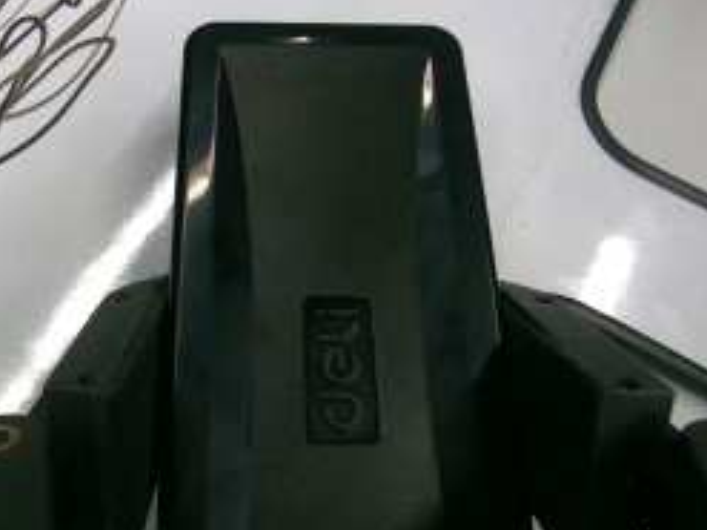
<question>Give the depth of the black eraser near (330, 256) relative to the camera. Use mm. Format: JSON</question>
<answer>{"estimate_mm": 82}</answer>
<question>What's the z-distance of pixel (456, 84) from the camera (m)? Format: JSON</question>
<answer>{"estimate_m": 0.097}</answer>
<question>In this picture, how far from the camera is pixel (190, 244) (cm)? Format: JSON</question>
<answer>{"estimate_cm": 8.0}</answer>
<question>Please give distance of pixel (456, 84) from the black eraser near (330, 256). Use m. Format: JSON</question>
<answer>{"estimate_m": 0.035}</answer>
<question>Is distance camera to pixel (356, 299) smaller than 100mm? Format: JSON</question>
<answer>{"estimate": true}</answer>
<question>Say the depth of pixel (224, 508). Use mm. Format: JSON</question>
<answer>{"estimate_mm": 68}</answer>
